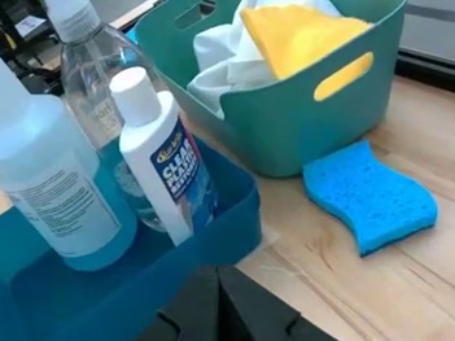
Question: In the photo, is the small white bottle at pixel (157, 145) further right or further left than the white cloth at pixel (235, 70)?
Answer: Left.

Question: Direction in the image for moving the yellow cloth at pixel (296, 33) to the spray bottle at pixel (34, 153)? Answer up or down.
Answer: Down.

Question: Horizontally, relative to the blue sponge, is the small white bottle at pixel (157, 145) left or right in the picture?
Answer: Left.

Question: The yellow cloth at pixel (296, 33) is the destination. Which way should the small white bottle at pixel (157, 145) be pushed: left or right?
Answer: Right.

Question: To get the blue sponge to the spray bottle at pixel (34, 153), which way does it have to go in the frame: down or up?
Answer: Up.

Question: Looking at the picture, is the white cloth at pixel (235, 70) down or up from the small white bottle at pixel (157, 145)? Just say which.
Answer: Up.

